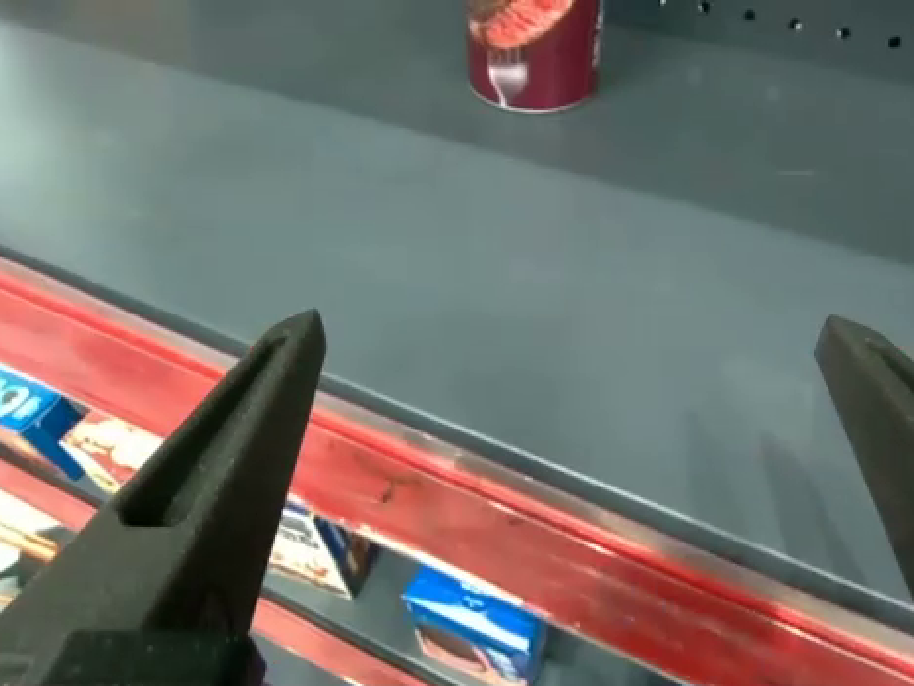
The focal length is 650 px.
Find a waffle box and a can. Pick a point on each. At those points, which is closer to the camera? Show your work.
Waffle box: at (478, 631), depth ≈ 40.9 cm
Can: at (535, 38), depth ≈ 25.9 cm
Comparison: 25.9 < 40.9
Answer: can
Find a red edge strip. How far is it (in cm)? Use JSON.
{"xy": [732, 641], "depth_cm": 15.4}
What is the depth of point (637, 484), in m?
0.161
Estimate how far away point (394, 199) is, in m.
0.233
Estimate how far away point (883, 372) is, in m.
0.104
